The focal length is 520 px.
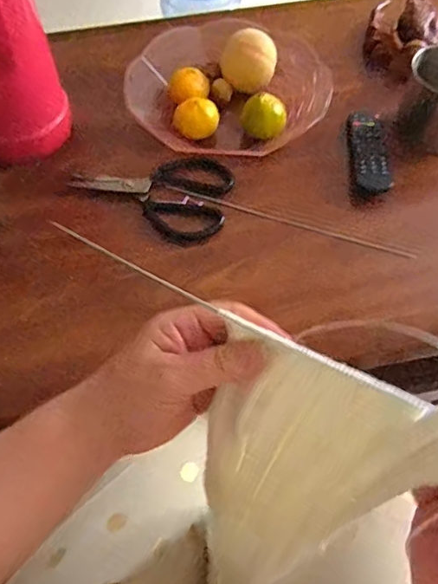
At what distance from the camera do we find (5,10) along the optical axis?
1.718 ft

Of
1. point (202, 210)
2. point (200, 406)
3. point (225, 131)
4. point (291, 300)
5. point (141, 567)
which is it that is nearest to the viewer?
point (200, 406)

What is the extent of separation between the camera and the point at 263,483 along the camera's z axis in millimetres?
320

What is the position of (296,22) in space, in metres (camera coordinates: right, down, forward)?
(0.124, -0.432, 0.842)

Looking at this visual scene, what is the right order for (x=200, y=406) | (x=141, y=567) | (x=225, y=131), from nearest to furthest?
(x=200, y=406)
(x=141, y=567)
(x=225, y=131)

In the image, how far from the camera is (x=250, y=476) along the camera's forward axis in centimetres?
32.3

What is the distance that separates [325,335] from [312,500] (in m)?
0.269

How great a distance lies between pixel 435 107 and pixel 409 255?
0.215 meters

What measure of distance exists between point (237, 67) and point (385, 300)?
372 millimetres

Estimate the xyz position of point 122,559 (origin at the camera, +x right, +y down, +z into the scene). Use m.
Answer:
(-0.083, 0.228, 0.442)

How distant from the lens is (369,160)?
26.14 inches

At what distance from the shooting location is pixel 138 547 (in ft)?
1.481

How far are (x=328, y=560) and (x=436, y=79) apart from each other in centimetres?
57.2

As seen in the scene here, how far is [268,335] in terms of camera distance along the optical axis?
28.1 centimetres

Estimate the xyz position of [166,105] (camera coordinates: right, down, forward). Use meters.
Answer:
(-0.072, -0.257, 0.721)

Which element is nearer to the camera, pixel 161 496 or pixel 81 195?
pixel 161 496

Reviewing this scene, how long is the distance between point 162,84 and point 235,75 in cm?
10.1

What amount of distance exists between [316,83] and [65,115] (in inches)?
13.19

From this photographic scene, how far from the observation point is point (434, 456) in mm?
250

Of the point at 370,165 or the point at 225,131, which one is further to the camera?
the point at 225,131

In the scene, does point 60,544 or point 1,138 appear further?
point 1,138

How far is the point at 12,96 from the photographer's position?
577mm

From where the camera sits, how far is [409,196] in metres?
0.645
